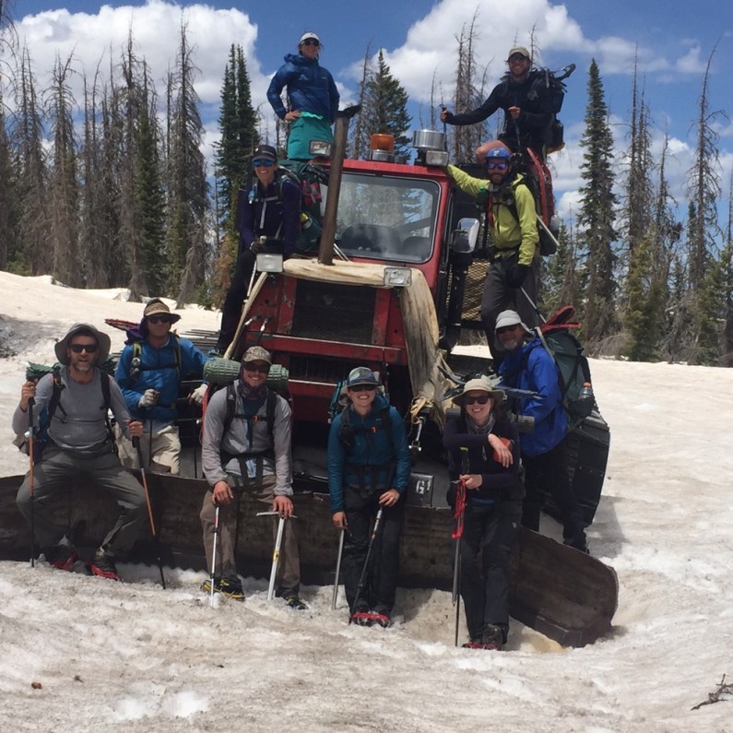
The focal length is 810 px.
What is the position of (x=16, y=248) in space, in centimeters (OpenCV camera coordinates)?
(-2116, -713, 4869)

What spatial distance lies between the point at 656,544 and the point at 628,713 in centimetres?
395

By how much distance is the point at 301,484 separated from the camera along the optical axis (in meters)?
7.06

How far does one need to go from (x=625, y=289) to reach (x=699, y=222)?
13.8 ft

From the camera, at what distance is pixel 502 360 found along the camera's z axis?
301 inches

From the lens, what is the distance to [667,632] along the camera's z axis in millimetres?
5379

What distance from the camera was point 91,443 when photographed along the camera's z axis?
6184 mm

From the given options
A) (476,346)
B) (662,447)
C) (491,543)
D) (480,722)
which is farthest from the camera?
(476,346)

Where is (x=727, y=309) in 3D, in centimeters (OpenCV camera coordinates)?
(1654, -262, 3697)

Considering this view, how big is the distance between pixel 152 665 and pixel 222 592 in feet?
4.92

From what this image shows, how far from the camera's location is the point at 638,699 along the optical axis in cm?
408

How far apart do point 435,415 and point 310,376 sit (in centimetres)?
113

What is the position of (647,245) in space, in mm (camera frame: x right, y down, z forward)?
(12190, -5236, 34938)

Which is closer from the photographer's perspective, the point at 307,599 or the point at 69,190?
the point at 307,599

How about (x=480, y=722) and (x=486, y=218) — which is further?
(x=486, y=218)

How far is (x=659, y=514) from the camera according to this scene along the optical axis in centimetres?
862

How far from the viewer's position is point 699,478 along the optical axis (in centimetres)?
1004

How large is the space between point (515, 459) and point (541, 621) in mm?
1179

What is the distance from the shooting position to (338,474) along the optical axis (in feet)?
19.8

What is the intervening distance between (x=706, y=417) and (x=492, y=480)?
402 inches

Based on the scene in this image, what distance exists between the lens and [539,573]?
5887mm

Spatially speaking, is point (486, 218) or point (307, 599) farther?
point (486, 218)

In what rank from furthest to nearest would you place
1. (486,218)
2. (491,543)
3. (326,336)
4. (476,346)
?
(476,346) → (486,218) → (326,336) → (491,543)
